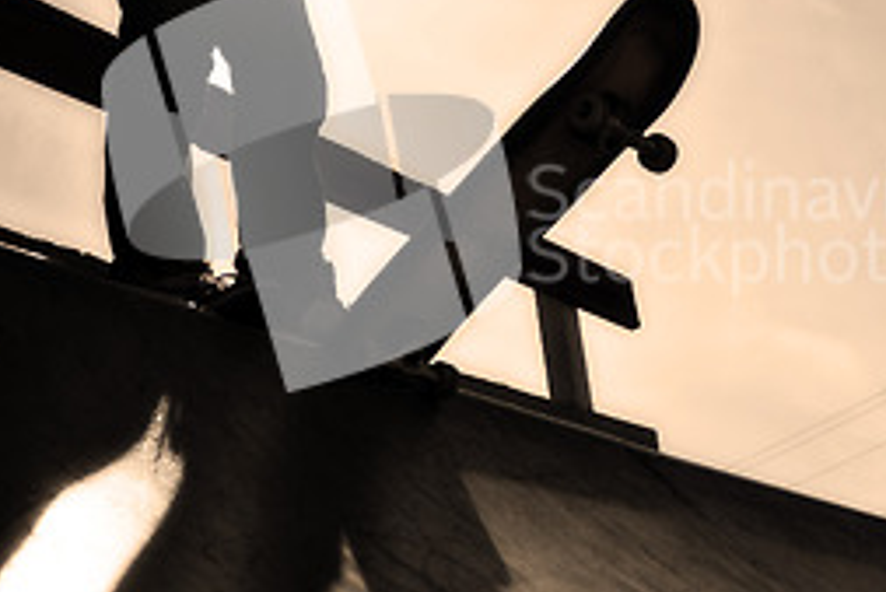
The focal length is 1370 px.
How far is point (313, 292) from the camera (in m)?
2.118
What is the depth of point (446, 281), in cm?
212.6
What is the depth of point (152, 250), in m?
2.240
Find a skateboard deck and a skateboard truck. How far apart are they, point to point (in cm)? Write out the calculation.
Skateboard deck: pixel (530, 180), depth ≈ 214.1 cm
Skateboard truck: pixel (621, 131), depth ≈ 216.7 cm
Gap across the image ≈ 16.4 cm
Depth gap = 216.7 - 214.1 = 2.6 cm
Straight-line distance = √(gap across the image² + depth gap²) = √(16.4² + 2.6²) = 16.6 cm
